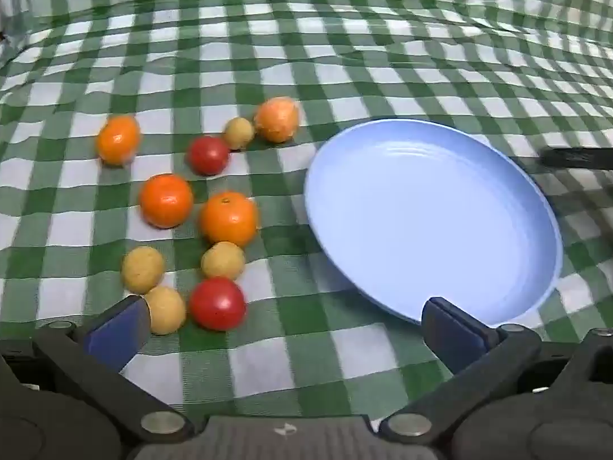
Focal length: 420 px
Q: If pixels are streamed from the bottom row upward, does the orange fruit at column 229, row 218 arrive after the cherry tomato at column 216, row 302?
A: yes
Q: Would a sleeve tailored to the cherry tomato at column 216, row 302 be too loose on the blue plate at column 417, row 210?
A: no
